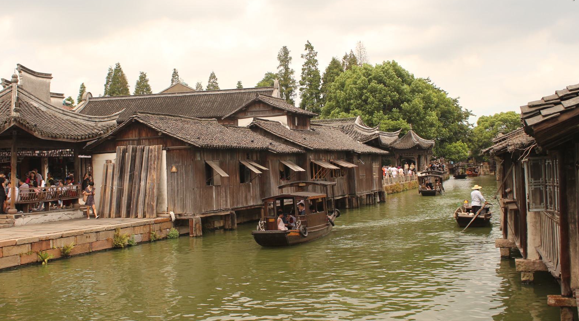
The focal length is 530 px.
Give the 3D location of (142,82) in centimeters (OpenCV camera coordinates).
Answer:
(-1787, -941, 6285)

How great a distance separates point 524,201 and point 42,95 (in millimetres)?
27324

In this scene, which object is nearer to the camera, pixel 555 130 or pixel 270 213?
pixel 555 130

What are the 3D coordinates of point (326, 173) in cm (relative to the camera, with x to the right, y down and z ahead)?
(208, 71, 2954)

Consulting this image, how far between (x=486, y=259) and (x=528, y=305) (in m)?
4.43

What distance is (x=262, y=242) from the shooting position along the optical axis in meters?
16.6

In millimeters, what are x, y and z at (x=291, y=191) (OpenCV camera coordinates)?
(93, 1556, 26590)

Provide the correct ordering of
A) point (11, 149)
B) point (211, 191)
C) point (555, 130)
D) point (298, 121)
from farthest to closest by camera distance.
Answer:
point (298, 121) > point (211, 191) > point (11, 149) > point (555, 130)

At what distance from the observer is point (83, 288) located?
460 inches

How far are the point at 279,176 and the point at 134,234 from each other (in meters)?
9.91

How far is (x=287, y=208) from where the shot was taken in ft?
62.9

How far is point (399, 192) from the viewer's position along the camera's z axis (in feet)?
139

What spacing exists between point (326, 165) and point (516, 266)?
17429mm

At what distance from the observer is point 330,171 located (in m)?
30.2

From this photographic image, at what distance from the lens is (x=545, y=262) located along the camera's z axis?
10.2m

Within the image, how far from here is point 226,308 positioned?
10.1 metres

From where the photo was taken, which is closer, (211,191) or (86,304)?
(86,304)

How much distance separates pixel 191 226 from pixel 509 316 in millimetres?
12691

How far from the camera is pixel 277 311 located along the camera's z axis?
9762mm

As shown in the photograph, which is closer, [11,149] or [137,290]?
[137,290]

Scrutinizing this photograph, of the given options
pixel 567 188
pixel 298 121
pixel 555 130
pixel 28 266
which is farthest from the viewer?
pixel 298 121

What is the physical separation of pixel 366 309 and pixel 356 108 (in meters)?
42.8

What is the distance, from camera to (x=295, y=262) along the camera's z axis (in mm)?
14348
